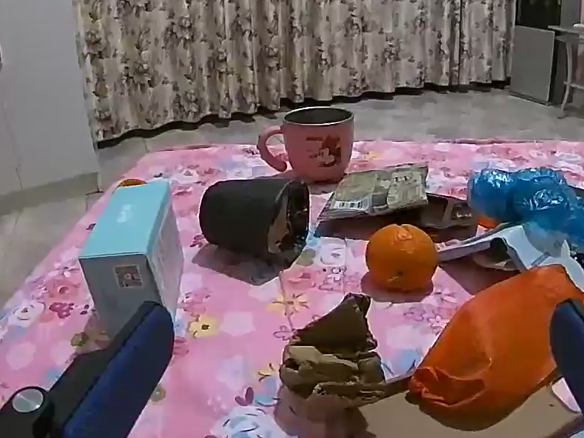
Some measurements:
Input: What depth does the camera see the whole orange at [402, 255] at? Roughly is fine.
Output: 32 centimeters.
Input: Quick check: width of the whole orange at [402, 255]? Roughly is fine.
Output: I'd put it at 5 centimeters.
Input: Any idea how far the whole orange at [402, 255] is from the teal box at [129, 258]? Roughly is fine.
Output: Somewhere around 18 centimeters.
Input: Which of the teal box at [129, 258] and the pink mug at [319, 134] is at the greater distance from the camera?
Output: Farther: the pink mug
